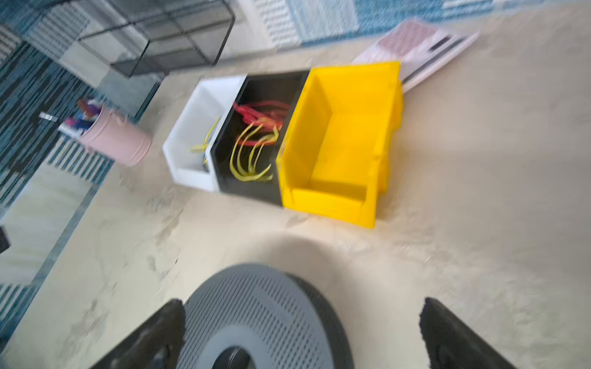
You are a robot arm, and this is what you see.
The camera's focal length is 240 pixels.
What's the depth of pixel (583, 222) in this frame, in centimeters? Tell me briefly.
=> In camera coordinates, pixel (583, 222) has a depth of 21.2 centimeters.
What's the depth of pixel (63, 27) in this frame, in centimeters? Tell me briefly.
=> In camera coordinates, pixel (63, 27) has a depth of 59.6 centimeters.
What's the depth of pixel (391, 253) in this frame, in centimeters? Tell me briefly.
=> In camera coordinates, pixel (391, 253) has a depth of 27.3 centimeters.
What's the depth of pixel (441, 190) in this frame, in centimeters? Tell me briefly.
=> In camera coordinates, pixel (441, 190) has a depth of 27.5 centimeters.
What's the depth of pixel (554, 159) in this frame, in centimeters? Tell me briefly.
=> In camera coordinates, pixel (554, 159) has a depth of 23.9 centimeters.
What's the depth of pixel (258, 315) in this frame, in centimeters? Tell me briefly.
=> In camera coordinates, pixel (258, 315) has a depth of 24.2 centimeters.
